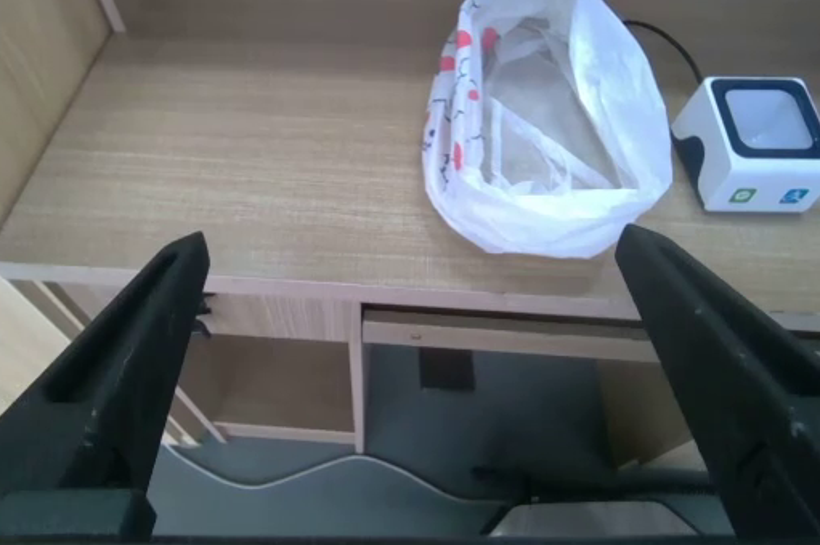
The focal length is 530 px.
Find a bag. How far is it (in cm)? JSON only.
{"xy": [538, 132], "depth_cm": 50.4}
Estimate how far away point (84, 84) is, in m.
0.549
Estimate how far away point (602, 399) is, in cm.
105.5
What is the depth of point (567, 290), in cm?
42.0
